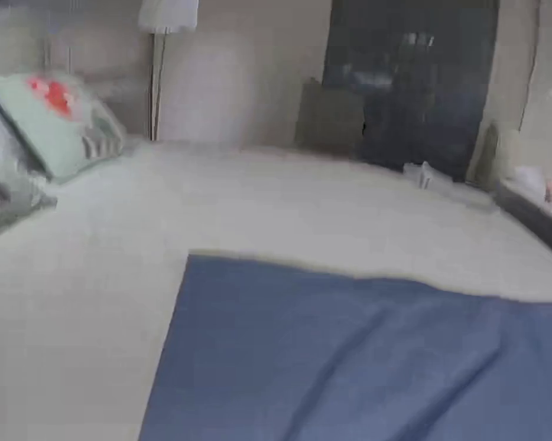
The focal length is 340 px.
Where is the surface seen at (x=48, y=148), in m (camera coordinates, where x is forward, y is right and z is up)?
(0.741, -0.571, 0.223)

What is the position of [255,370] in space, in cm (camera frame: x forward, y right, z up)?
(28.5, -1.7, -13.6)

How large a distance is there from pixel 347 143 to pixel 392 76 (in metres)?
1.18

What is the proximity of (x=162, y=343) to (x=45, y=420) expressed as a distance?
0.14m

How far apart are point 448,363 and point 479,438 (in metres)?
0.10

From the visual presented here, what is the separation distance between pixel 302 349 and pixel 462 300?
0.961 feet

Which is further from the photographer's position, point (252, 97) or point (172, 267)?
point (252, 97)

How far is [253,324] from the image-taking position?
346mm

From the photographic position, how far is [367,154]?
288.3 centimetres

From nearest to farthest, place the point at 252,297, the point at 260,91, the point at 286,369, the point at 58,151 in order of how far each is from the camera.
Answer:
the point at 286,369 → the point at 252,297 → the point at 58,151 → the point at 260,91

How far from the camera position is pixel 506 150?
8.352ft

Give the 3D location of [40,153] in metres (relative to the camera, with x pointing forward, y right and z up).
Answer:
(0.724, -0.586, 0.211)

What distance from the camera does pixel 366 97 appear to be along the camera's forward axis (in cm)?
269.9

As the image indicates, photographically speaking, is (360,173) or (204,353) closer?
(204,353)

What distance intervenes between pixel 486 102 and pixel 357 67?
1.21m

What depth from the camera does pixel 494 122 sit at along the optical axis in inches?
105.84

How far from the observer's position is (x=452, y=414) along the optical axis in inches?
10.33

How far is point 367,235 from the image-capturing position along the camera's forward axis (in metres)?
0.64

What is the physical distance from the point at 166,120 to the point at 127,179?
82.59 inches

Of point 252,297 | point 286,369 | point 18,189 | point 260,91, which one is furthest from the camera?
point 260,91

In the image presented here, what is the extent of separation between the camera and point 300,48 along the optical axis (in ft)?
8.39

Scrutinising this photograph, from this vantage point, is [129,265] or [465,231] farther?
[465,231]

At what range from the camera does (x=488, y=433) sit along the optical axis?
24.2 cm
